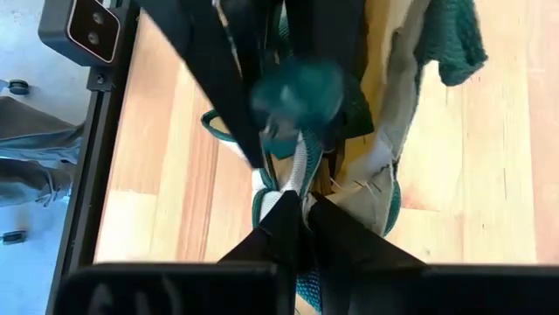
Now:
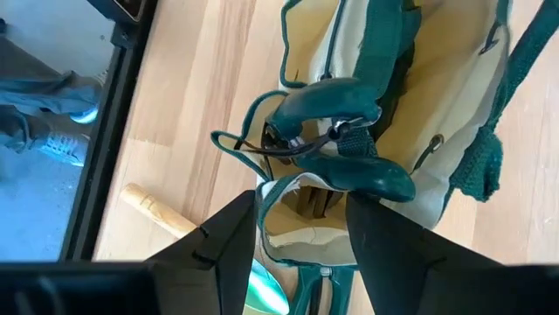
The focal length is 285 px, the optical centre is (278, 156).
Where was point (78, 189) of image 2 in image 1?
[59, 253]
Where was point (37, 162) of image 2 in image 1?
[60, 213]
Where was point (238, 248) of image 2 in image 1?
on the gripper
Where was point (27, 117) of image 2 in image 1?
[50, 170]
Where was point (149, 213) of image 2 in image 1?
hidden
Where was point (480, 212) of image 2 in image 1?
[545, 237]
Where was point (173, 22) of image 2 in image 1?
[151, 58]
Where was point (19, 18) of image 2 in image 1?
[42, 79]
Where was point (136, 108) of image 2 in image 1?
[118, 156]
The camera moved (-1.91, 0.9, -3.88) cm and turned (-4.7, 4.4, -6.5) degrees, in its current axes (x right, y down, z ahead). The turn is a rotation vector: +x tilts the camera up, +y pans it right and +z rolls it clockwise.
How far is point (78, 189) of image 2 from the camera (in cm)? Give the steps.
In image 1: (59, 253)
Lens distortion: small
Corrected for the turn = (59, 253) rotated by (4.7, -4.4, 6.5) degrees = (18, 206)
Parallax in x = 18 - 78 = -60 px
Pixels from centre = 18 - 278 = -260 px
Depth = (focal length × move right - pixels from centre × move ahead) / parallax = (285 × (-1.91) - (-260) × (-3.88)) / (-60) = (-544.35 - 1008.8) / (-60) = -1553.15 / (-60) = 25.9 cm
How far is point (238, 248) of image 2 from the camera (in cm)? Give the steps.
In image 1: it moves with the camera, so can't triangulate
Depth ≈ 7.4 cm
